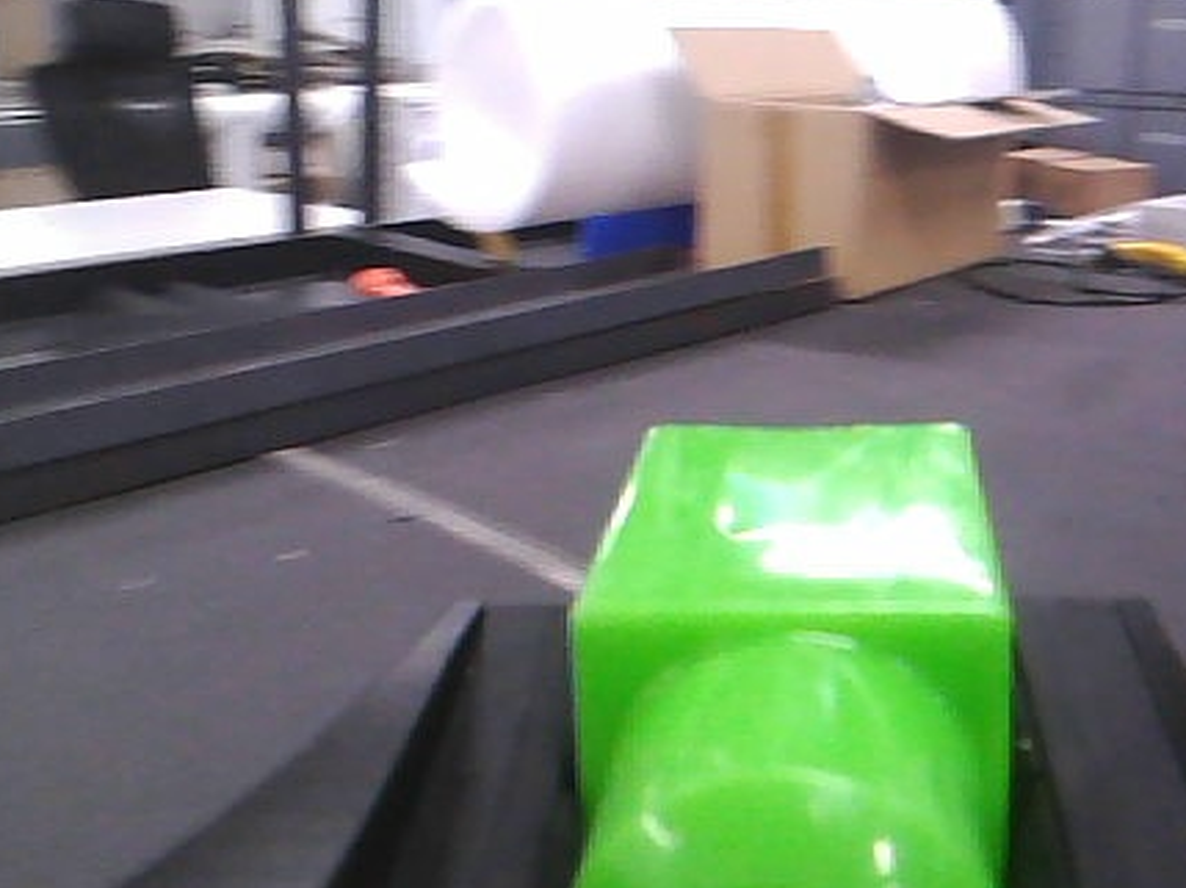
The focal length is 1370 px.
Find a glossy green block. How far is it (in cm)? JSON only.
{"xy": [792, 612], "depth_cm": 10.0}
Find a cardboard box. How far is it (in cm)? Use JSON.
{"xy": [803, 167], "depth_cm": 170.7}
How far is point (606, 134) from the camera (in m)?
1.793
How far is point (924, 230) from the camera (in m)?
1.835
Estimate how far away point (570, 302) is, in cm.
140.4
